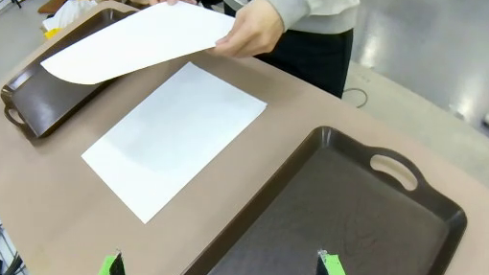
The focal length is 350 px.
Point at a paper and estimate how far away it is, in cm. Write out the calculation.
Location: (174, 133)
Edges: (113, 190), (225, 82)
Size in the image = sqrt((225 - 113)^2 + (190 - 82)^2) = 156 px
True size ≈ 29.6 cm
Depth = focal length * true size / size in the image = 350 * 29.6 / 156 = 66.4 cm
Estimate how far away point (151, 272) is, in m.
0.48
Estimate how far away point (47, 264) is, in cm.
51.6
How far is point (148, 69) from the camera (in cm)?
73.3
